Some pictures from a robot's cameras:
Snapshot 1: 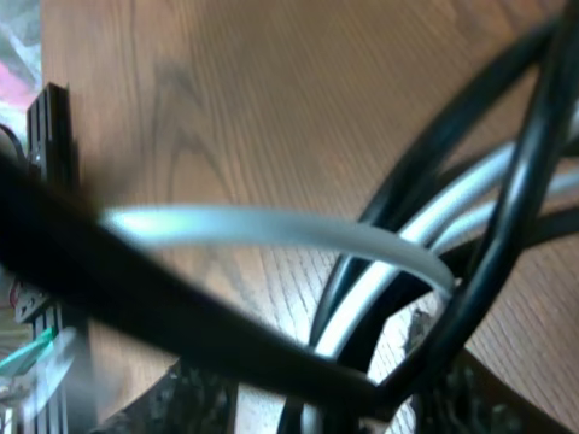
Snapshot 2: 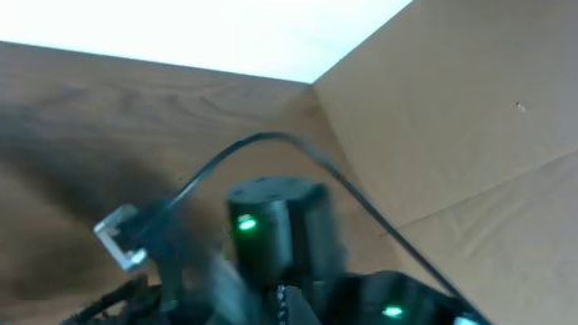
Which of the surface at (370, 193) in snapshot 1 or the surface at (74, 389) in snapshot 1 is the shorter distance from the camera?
surface at (370, 193) in snapshot 1
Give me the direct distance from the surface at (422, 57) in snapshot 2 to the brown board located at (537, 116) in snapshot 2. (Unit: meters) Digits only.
0.245
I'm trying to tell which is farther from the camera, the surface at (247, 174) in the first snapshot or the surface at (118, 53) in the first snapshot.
surface at (118, 53) in the first snapshot
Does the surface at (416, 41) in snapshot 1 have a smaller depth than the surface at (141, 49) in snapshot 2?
yes
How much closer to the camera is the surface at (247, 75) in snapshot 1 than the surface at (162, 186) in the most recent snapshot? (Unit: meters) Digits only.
0.240
